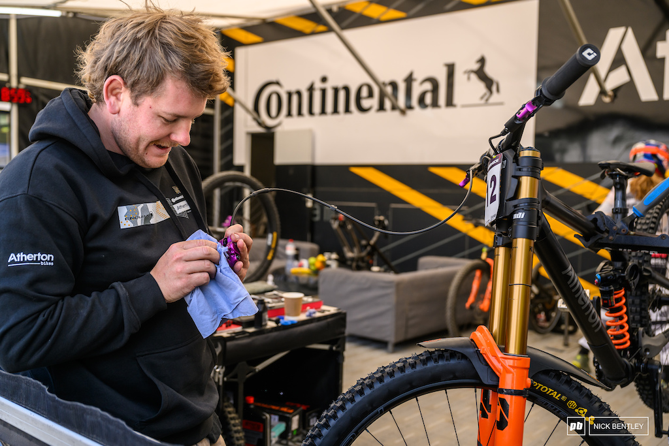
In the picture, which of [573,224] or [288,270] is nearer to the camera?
[573,224]

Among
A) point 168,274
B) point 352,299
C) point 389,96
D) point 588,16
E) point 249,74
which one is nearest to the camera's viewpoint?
point 168,274

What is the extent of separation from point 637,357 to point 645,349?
4cm

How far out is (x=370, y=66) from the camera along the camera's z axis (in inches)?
284

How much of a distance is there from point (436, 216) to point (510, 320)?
5.62 metres

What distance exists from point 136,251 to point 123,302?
0.40 feet

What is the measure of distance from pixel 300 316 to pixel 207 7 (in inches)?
190

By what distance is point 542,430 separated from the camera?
7.70 feet

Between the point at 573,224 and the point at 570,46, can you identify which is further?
the point at 570,46

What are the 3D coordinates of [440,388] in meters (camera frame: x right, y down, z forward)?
(0.21, 0.33, 1.07)

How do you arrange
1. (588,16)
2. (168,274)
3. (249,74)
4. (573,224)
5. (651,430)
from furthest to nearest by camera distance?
(249,74), (588,16), (651,430), (573,224), (168,274)

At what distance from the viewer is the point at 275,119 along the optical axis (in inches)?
326

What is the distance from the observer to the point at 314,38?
7.70 m

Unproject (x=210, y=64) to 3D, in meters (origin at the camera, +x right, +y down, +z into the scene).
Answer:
(-0.23, -0.29, 0.97)

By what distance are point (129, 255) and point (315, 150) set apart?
22.6ft

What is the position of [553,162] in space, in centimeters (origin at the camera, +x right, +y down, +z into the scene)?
(236, -66, 570)

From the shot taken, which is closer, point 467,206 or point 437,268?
point 437,268

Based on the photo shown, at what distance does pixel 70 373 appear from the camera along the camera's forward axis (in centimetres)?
99

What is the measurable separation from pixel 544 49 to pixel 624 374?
499 centimetres

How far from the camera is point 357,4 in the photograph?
7.27 meters

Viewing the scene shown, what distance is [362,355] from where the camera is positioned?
4250 mm

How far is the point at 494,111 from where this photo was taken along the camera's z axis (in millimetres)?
6102

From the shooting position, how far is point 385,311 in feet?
14.4
